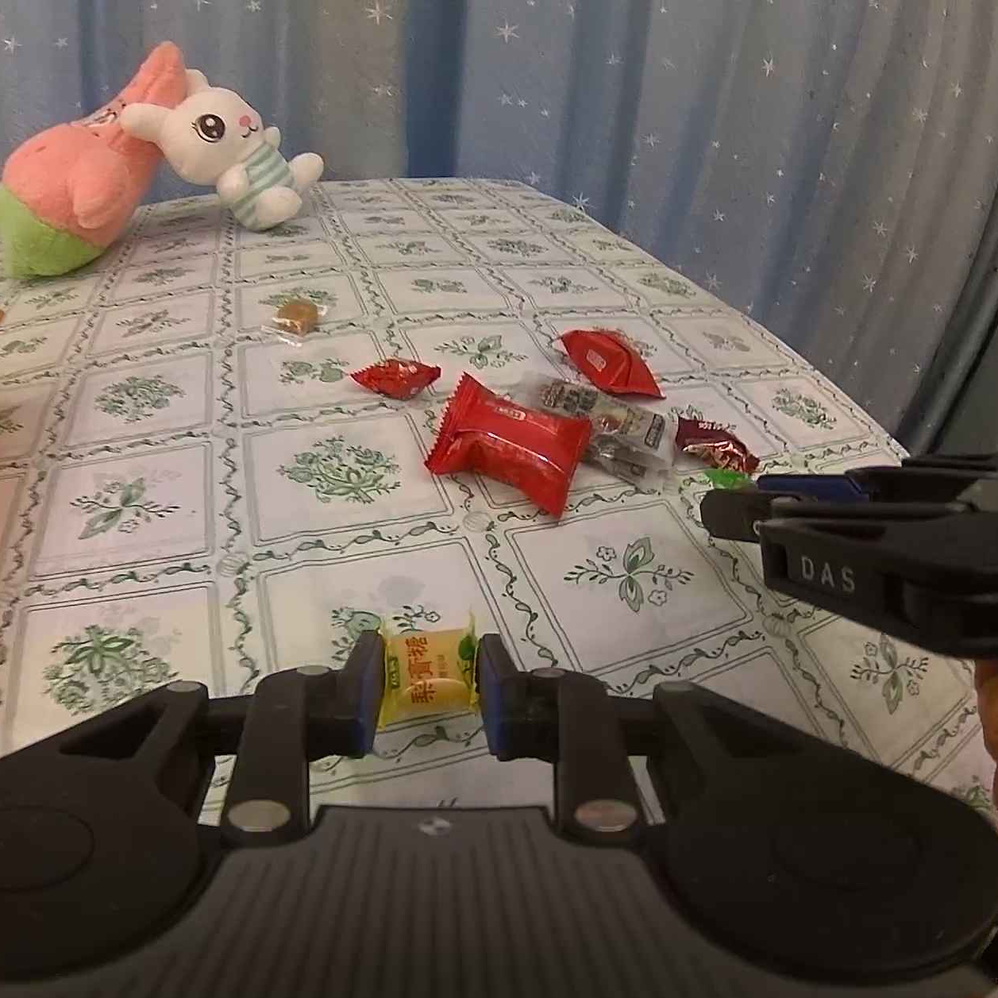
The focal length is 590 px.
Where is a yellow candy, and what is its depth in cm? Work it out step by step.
Pixel: (430, 683)
Edges: (423, 631), (429, 714)
Size in pixels = √((429 − 423)² + (714 − 631)²) = 83 px
Real size ≈ 2.1 cm
Depth = focal length × real size ÷ size in pixels = 590 × 2.1 ÷ 83 = 14.9 cm
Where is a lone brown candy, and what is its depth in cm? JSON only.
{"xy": [296, 318], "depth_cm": 34.9}
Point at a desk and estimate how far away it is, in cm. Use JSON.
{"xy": [148, 508], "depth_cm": 24.2}
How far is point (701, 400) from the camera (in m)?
0.337
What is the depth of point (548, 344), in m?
0.370
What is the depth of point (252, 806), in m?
0.062
